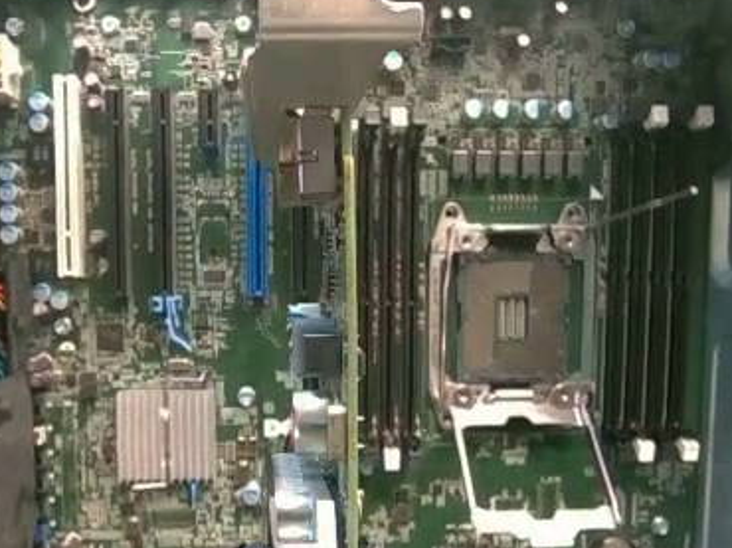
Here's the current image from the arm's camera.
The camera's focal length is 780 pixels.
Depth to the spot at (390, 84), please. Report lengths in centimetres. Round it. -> 36 centimetres
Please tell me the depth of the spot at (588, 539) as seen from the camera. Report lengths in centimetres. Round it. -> 37 centimetres
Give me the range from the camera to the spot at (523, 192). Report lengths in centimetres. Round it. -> 37 centimetres
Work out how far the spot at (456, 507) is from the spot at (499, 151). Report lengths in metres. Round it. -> 0.16 metres
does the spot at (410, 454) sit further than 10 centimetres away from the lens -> Yes
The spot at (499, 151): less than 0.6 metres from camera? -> Yes
